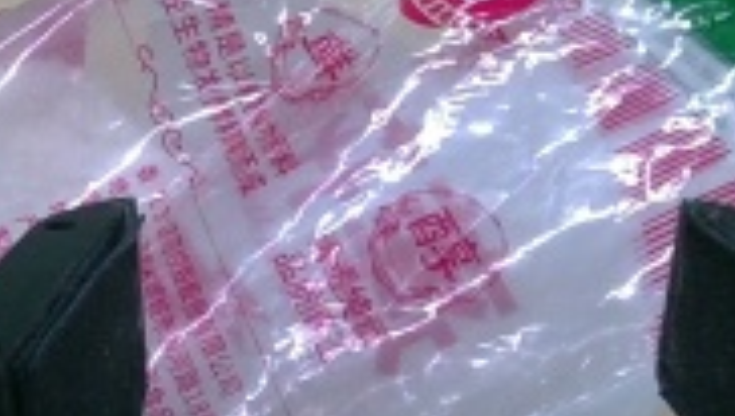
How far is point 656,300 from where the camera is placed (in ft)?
0.40

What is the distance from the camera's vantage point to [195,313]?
126 millimetres

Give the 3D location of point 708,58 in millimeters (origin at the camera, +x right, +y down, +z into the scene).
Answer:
(55, -24, 143)

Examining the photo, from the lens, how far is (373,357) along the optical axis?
12.2 cm

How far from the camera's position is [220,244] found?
131 mm

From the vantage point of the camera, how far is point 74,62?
142 mm

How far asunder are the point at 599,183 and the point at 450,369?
1.44 inches

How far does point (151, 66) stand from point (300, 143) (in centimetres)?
2.8

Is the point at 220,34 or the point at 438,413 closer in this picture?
the point at 438,413

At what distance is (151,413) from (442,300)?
4.4cm

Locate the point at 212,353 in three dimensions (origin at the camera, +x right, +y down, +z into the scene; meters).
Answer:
(-0.022, 0.021, 0.122)

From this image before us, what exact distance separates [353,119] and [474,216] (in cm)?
2.6

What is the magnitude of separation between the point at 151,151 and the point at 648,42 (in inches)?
3.26

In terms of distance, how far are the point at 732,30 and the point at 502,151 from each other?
45 mm

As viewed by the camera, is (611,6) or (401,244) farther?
(611,6)

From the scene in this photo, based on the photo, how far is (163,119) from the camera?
0.14 meters

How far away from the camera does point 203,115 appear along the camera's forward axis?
0.14 meters

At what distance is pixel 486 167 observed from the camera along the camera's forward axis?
0.14m

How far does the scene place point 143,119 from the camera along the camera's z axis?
14.3 cm

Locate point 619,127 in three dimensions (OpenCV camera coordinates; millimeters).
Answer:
(39, -12, 137)

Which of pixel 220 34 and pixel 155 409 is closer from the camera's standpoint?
pixel 155 409
